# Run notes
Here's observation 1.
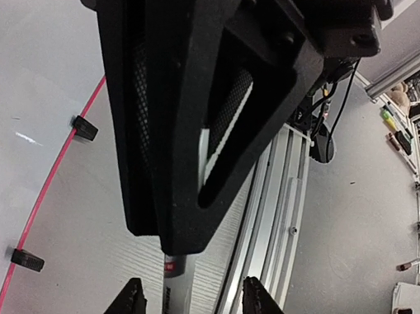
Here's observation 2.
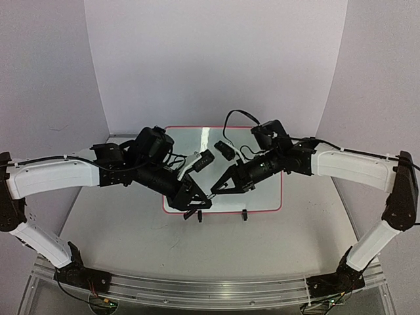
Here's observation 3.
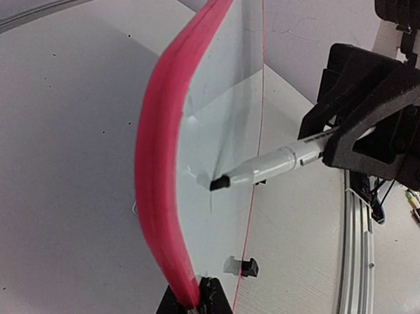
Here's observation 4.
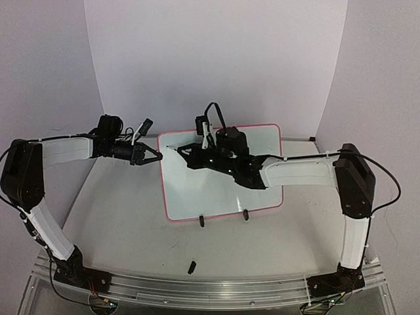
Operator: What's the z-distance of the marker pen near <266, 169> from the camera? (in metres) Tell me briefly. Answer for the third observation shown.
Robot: Roughly 0.091 m.
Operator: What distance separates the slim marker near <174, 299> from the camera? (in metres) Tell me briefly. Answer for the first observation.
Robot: Around 0.084 m.
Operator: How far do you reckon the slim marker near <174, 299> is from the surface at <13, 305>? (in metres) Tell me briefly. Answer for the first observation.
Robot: ~0.253 m
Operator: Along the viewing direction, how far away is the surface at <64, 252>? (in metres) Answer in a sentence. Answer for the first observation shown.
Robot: It's about 0.260 m away.
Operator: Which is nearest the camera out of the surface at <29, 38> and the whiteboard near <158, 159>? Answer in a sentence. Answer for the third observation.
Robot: The whiteboard near <158, 159> is closer to the camera.
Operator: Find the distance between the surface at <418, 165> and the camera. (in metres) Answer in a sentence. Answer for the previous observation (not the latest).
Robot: It's about 0.133 m away.
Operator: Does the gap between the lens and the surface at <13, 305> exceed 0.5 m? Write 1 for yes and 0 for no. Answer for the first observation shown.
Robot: 0
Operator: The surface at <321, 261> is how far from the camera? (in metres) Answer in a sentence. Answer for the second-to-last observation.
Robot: It's 0.424 m away.
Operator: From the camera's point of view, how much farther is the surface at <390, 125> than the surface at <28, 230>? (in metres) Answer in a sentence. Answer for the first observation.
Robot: It's 0.432 m deeper.
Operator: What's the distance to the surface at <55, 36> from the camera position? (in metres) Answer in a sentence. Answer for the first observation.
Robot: The camera is 0.245 m from the surface at <55, 36>.
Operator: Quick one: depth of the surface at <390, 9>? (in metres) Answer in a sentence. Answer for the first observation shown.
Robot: The camera is 0.067 m from the surface at <390, 9>.
